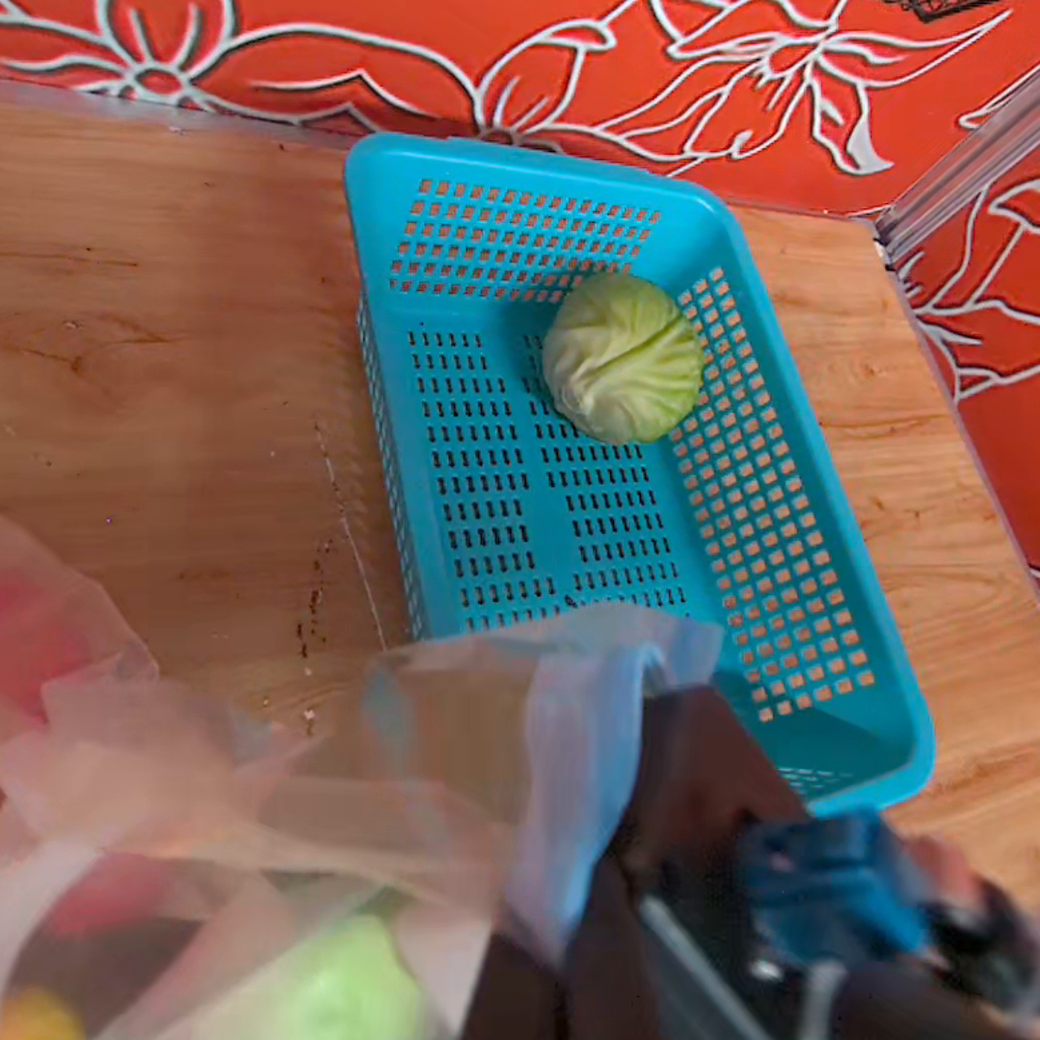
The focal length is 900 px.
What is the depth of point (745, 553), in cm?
54.5
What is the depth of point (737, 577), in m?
0.548
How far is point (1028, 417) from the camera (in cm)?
82.1
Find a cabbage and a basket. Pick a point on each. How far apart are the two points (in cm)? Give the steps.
Cabbage: pixel (626, 346), depth ≈ 51.9 cm
Basket: pixel (706, 524), depth ≈ 56.8 cm
Gap in the image plane ≈ 11.6 cm
Depth gap = 56.8 − 51.9 = 4.9 cm
Distance = √(gap in the image plane² + depth gap²) = √(11.6² + 4.9²) = 12.6 cm
